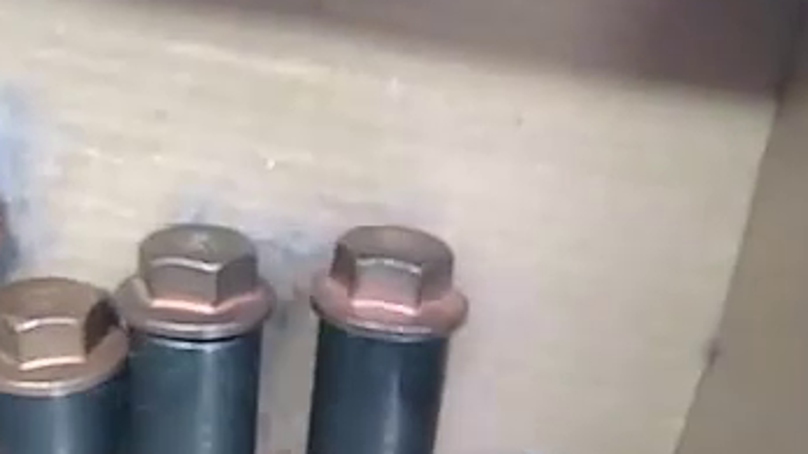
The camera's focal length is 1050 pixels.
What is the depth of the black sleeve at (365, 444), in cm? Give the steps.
Actual size ≈ 1.7 cm
Endpoints: (308, 437), (433, 453)
Size in the image = √((433 - 308)² + (453 - 437)²) = 126 px
Depth = focal length × actual size / size in the image = 1050 × 1.7 / 126 = 14.2 cm
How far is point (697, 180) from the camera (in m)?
0.143
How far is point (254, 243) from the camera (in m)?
0.147
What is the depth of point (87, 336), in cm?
13.4
